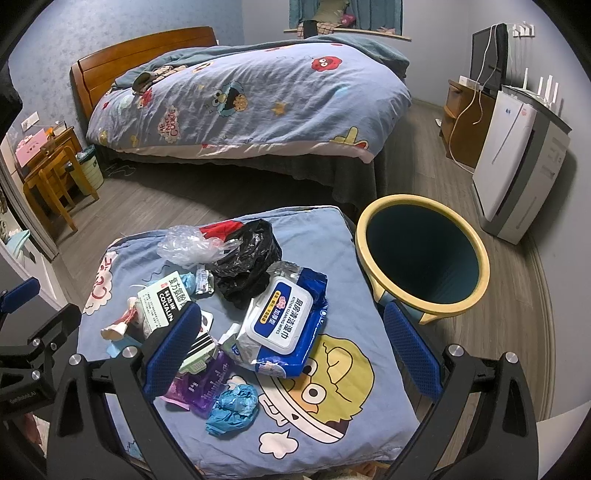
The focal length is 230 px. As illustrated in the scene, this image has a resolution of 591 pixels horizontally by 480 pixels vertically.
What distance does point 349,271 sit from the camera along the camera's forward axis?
339mm

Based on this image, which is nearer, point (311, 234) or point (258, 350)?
point (258, 350)

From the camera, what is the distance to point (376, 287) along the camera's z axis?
0.964 ft

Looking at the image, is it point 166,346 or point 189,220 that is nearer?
point 166,346

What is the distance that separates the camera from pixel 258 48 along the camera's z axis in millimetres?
651

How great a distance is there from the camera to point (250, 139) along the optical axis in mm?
584

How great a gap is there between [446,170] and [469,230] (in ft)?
3.01

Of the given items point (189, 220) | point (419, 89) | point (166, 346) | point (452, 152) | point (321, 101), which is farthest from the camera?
point (419, 89)

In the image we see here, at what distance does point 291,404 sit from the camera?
0.22 meters

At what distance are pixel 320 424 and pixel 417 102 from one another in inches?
126.13

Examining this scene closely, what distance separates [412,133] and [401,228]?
1.35m

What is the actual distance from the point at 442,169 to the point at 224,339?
130.2 cm

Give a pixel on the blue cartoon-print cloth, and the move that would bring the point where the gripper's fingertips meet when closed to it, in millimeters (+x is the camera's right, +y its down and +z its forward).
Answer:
[332,406], offset (47, 157, 83)

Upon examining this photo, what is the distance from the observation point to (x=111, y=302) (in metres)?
0.30

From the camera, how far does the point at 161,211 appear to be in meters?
0.85

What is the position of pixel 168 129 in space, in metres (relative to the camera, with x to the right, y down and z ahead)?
(-0.506, -0.461, 0.742)

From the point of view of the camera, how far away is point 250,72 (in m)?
0.53

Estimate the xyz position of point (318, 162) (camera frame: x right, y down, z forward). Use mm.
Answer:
(72, -216, 591)
